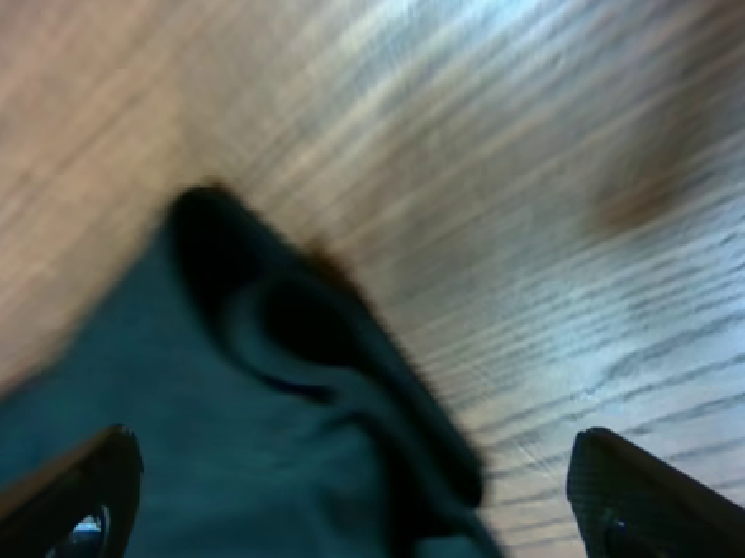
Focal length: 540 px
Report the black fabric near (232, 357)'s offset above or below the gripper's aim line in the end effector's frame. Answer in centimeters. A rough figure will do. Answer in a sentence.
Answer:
Move 4 centimetres down.
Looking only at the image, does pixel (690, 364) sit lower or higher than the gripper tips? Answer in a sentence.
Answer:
Pixel (690, 364) is higher in the image.
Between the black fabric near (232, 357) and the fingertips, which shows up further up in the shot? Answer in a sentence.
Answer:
In the shot, the black fabric near (232, 357) appears further up.
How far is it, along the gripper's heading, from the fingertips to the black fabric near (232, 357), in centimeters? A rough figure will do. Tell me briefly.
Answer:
8 centimetres along the approach axis.
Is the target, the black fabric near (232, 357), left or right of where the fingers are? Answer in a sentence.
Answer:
The answer is left.
